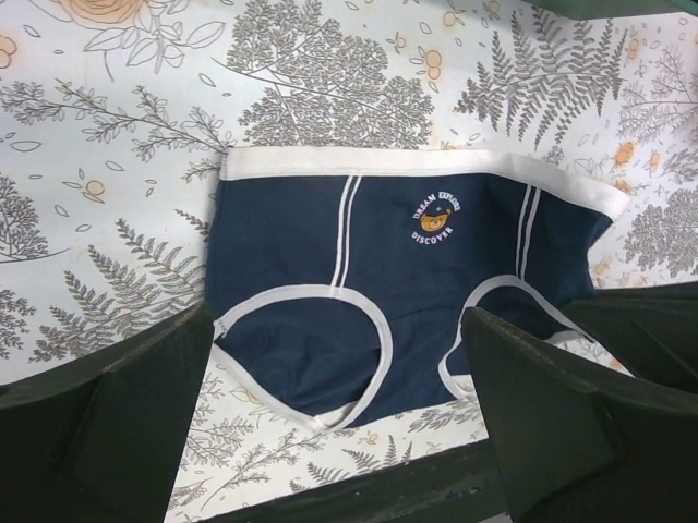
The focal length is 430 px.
The width across the underwear works out to 9 inches.
Of the white waistband at (245, 162) and the underwear, the camera is farther from the underwear.
